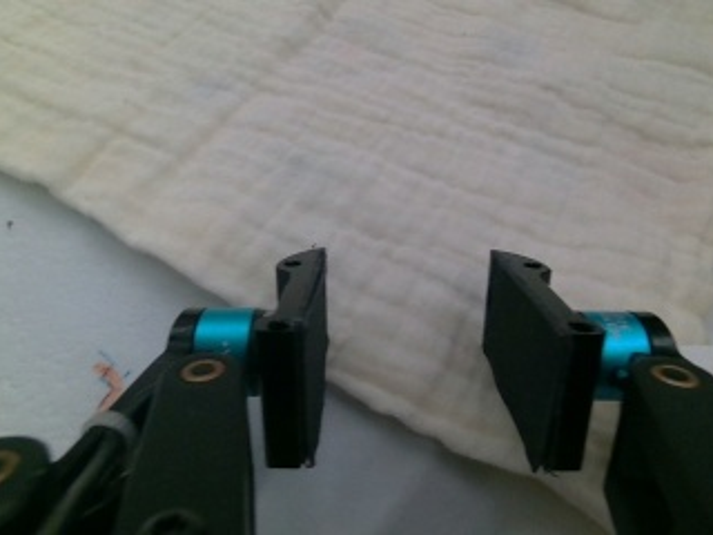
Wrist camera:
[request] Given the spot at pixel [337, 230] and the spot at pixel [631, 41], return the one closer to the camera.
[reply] the spot at pixel [337, 230]
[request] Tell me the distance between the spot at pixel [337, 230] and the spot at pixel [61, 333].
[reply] It's about 2.8 inches.
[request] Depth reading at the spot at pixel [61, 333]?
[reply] About 4.4 inches.
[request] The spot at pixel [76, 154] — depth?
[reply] Roughly 5.4 inches from the viewpoint.
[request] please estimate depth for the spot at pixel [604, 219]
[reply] About 5.2 inches from the camera.
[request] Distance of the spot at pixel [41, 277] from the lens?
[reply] About 4.7 inches from the camera.
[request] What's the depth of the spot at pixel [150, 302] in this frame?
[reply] About 4.6 inches.
